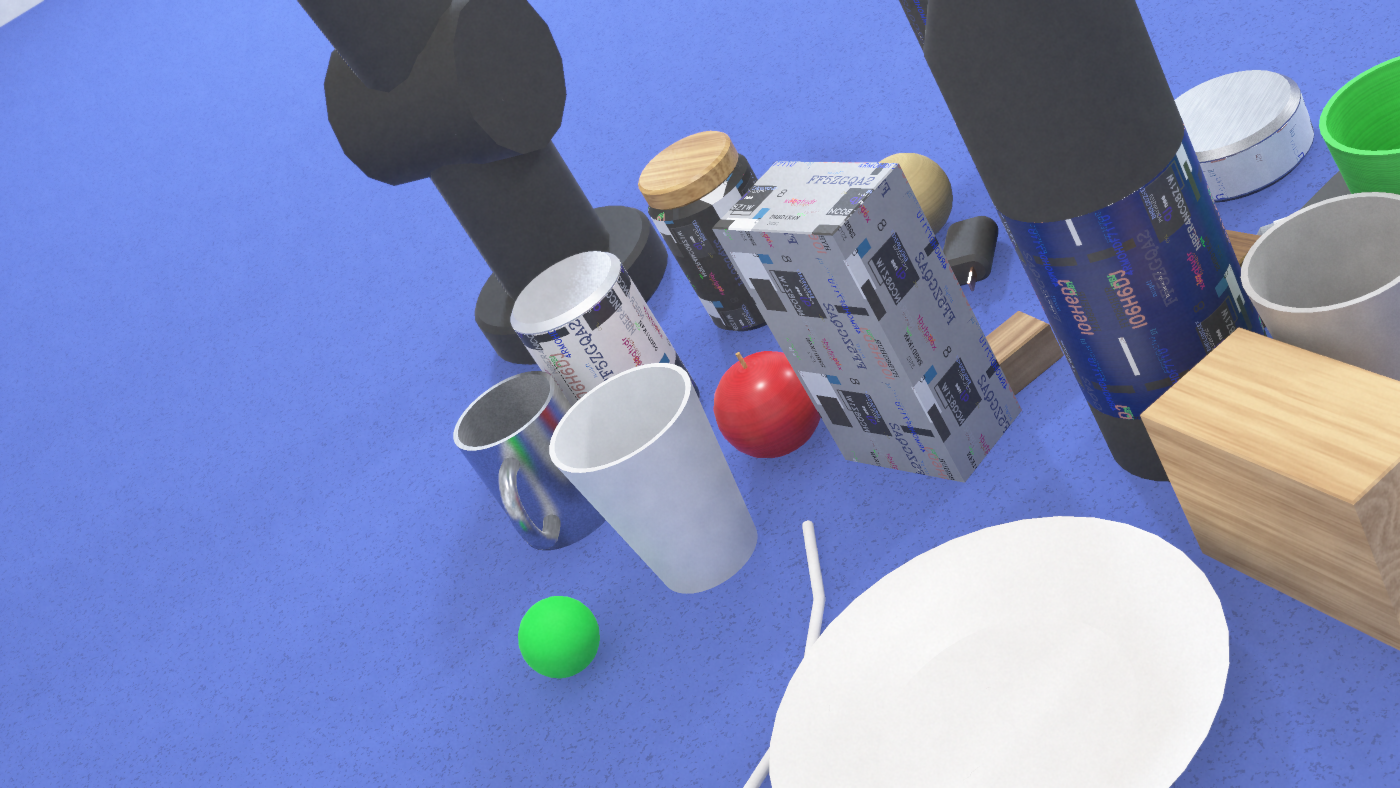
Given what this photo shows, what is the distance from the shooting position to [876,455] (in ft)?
3.077

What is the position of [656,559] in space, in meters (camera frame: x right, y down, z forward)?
(-0.023, 0.086, 0.923)

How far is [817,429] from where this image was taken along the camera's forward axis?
3.281 feet

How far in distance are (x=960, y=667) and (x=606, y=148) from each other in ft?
2.513

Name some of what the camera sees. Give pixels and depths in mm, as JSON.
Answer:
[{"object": "plug", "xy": [971, 249], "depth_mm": 1031}, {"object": "block", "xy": [1024, 349], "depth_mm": 929}]

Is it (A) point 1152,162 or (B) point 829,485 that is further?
(B) point 829,485

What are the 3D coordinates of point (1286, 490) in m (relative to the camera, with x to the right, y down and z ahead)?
(0.225, 0.037, 0.679)

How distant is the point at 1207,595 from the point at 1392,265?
171 mm

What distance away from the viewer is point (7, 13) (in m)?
3.271

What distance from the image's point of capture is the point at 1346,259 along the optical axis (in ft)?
2.553

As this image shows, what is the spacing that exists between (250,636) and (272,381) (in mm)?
342

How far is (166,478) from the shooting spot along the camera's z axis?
1372 millimetres

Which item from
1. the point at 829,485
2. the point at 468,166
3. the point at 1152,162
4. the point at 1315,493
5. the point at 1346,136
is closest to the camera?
the point at 1315,493

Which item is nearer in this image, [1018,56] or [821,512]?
[1018,56]

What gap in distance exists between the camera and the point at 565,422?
0.930 meters

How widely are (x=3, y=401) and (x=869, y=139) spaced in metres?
0.918

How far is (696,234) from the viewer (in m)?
1.074

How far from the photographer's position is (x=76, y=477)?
4.784 ft
